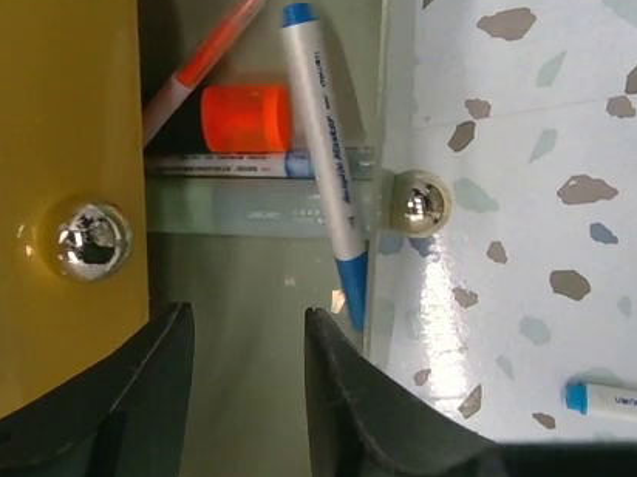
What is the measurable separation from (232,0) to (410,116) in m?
0.084

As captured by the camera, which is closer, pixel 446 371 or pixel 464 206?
pixel 464 206

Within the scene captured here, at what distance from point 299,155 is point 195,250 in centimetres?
6.5

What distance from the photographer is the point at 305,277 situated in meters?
0.259

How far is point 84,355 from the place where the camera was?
16.3 centimetres

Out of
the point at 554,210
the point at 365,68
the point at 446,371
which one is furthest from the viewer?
the point at 446,371

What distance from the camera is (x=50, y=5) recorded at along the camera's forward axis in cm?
13.8

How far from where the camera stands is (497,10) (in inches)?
9.20

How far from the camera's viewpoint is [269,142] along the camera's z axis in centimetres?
23.6

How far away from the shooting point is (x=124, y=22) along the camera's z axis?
0.166 metres

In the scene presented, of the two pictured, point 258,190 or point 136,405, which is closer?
point 136,405

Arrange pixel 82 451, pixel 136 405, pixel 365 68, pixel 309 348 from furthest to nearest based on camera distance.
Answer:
pixel 365 68
pixel 309 348
pixel 136 405
pixel 82 451

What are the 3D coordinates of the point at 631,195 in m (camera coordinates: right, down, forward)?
(0.121, -0.017, 0.238)

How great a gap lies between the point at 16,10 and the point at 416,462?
12.5cm

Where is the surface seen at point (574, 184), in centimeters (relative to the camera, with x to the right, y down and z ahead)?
(10.1, -2.2, 24.3)

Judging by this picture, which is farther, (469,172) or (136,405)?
(469,172)

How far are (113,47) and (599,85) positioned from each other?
0.580 feet

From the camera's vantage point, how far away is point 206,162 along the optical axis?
249mm

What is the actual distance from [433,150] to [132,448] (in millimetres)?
194

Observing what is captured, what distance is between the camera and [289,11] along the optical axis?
0.683ft

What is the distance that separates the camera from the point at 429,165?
257 mm

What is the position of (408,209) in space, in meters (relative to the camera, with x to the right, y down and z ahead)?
(0.029, -0.010, 0.198)

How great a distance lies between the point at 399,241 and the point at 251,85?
94 mm
